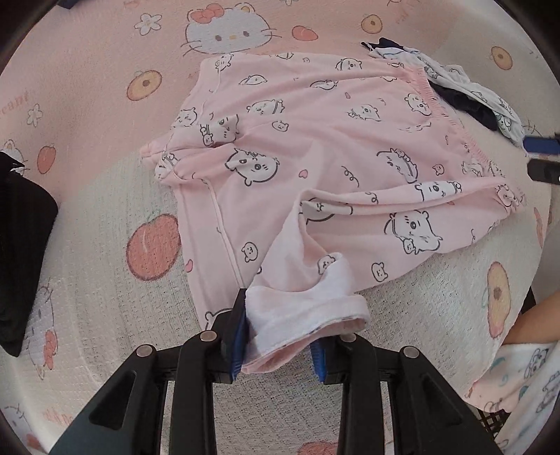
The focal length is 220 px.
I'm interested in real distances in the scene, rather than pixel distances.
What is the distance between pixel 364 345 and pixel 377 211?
0.089 meters

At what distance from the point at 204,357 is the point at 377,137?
0.187m

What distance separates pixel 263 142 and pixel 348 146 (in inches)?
2.55

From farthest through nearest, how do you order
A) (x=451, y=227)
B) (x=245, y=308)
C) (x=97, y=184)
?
(x=97, y=184) → (x=451, y=227) → (x=245, y=308)

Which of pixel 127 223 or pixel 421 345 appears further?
pixel 127 223

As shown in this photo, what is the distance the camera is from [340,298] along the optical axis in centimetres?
7.5

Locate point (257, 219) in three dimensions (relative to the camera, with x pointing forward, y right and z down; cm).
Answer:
(13.4, -1.3, -1.1)

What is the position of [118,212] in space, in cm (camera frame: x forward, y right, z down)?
(16.2, -15.1, -2.4)

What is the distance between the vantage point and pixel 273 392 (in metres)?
0.101

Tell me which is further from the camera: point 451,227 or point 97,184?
point 97,184

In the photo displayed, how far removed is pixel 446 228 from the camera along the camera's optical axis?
4.93 inches

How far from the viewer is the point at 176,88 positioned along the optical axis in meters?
0.231

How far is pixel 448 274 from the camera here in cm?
11.9

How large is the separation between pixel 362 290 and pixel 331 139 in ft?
0.366

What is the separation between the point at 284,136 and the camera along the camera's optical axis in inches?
6.04

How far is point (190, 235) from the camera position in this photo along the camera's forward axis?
140mm

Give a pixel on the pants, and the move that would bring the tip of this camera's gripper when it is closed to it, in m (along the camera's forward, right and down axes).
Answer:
(315,168), offset (0.010, 0.026, -0.082)

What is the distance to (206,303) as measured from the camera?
121 mm
